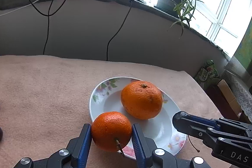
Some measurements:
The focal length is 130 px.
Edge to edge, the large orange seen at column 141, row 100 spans 0.072 m.
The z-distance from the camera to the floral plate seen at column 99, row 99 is 0.215 m.
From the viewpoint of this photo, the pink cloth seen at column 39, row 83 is 0.230 m away.
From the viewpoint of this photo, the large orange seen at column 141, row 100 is 0.198 m away.
